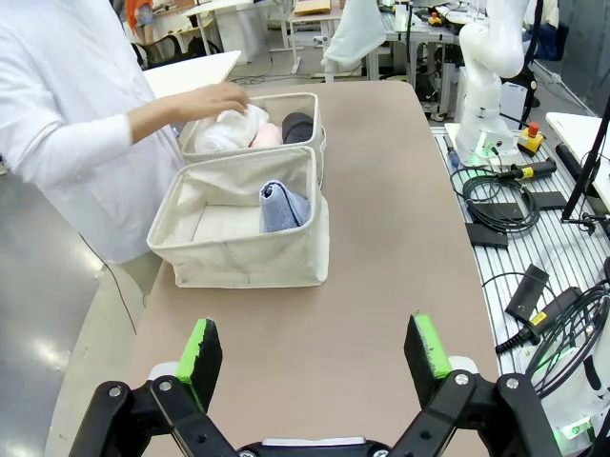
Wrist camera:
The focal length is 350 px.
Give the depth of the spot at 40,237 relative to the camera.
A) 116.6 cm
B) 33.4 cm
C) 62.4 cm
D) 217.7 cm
D)
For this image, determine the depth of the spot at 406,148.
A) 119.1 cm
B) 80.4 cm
B)
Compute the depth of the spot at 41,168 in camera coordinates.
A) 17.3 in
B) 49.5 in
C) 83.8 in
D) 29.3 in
A)
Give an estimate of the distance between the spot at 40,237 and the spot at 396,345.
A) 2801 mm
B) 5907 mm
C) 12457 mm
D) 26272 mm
A)
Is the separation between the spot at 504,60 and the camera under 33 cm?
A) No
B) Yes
A)
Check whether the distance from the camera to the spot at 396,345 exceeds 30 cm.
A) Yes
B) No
A)
